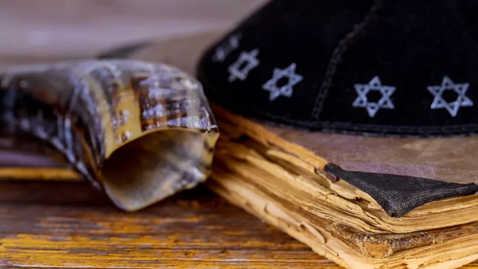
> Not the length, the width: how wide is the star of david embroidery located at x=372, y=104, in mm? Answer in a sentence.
The estimated width of the star of david embroidery located at x=372, y=104 is 16mm.
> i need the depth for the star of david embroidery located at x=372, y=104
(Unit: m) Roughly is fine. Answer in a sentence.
The estimated depth of the star of david embroidery located at x=372, y=104 from the camera is 0.29m.
